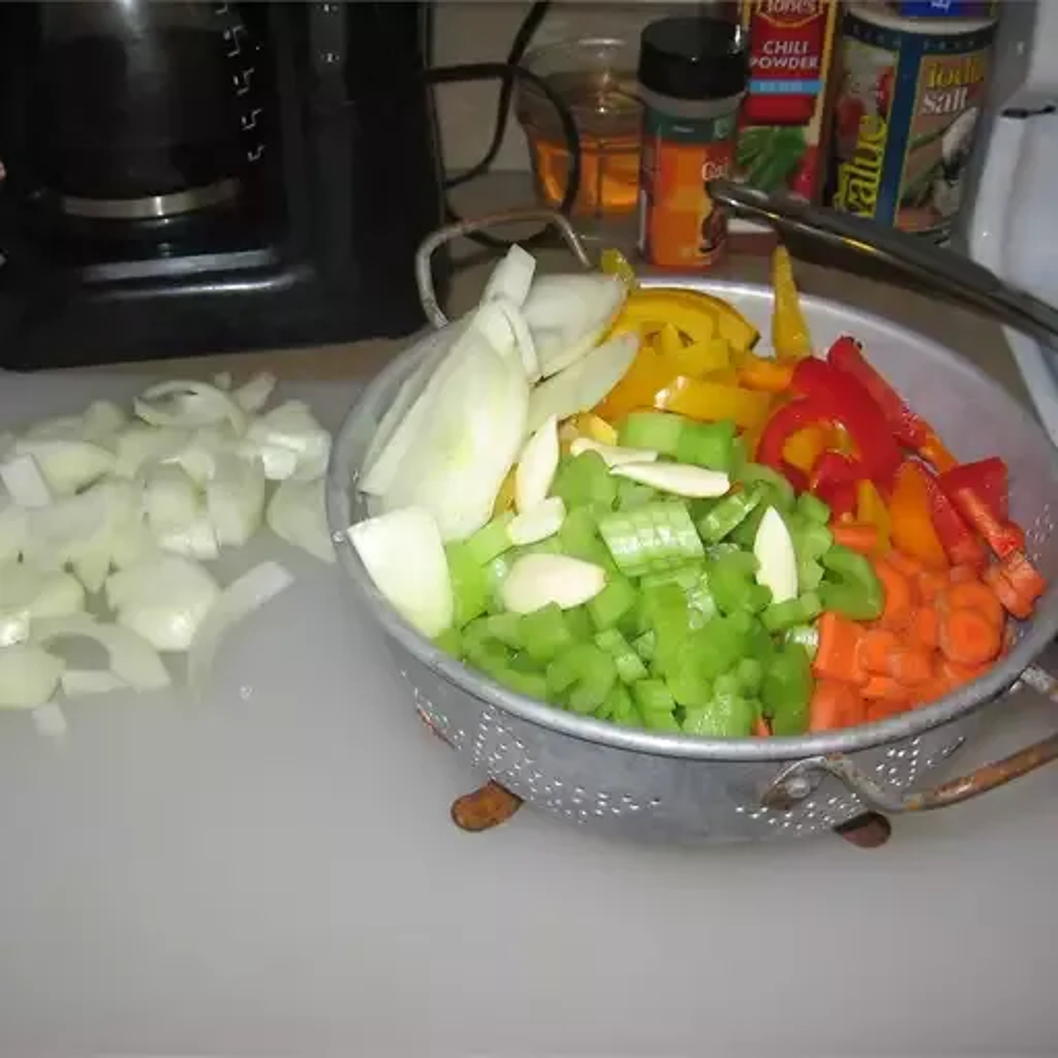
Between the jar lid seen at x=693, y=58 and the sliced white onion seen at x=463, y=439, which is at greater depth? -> The jar lid.
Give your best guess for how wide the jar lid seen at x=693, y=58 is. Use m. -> ~0.045 metres.
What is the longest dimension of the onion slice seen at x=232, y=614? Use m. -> ~0.055 metres.
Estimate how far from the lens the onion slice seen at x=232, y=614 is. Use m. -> ~0.811 metres.
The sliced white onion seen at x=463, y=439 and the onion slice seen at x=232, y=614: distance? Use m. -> ~0.125 metres.
